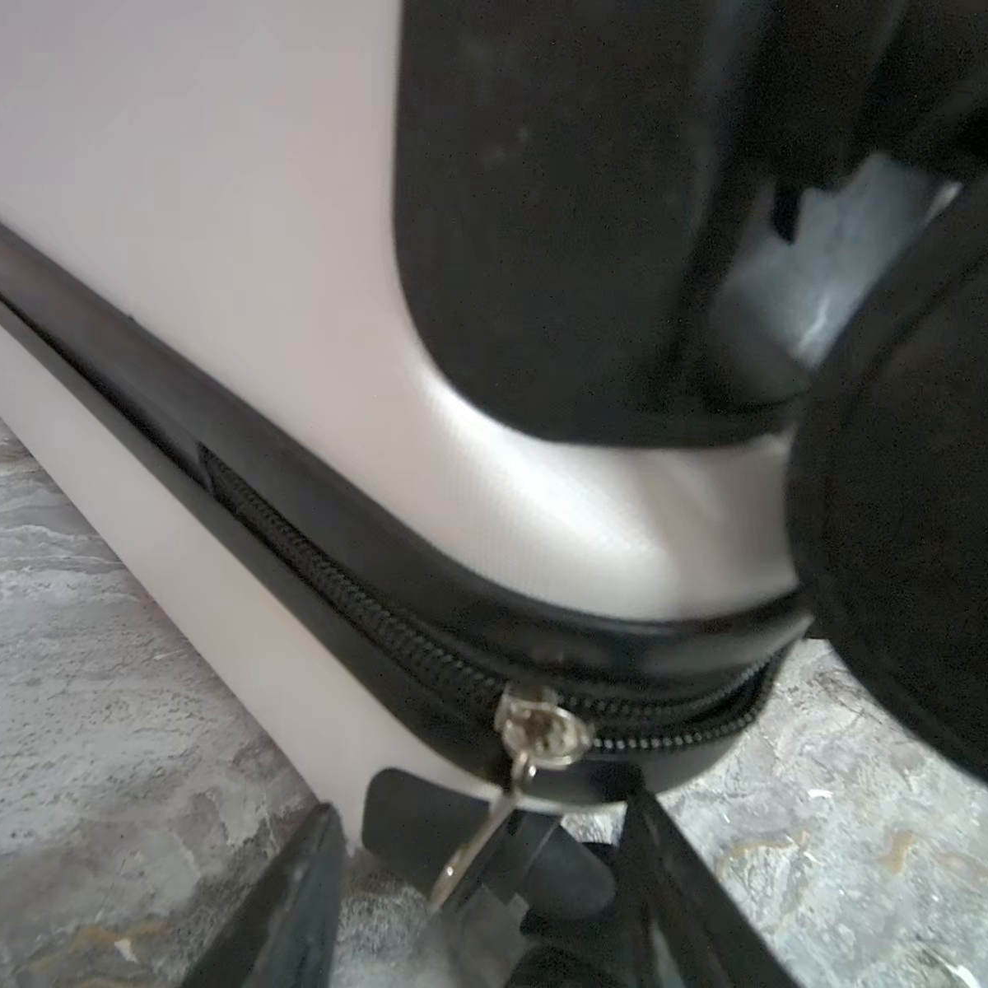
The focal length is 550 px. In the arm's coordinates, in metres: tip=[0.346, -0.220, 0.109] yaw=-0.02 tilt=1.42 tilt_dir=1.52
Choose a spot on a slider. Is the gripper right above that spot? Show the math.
Slider: at (540, 735)
Going straight down, the gripper lands at: (447, 901)
Error right in the picture ~ 0.006 m
Error up in the picture ~ 0.006 m
Picture right, in the arm's axes = (cos(yaw), sin(yaw)) = (cos(-0.02), sin(-0.02)) = (1.000, -0.020)
Picture up, in the arm's axes = (-sin(yaw), cos(yaw)) = (0.020, 1.000)
Move = error right * picture right + error up * picture up = 0.006 * (1.000, -0.020) + 0.006 * (0.020, 1.000) = (0.006, 0.006) m
Target = tip + move = (0.346, -0.220) + (0.006, 0.006) = (0.352, -0.214) m
Length of the move = sqrt(0.006**2 + 0.006**2) = 0.008 m
Lined up (within 0.02 m)? 0.008 < 0.02, so yes
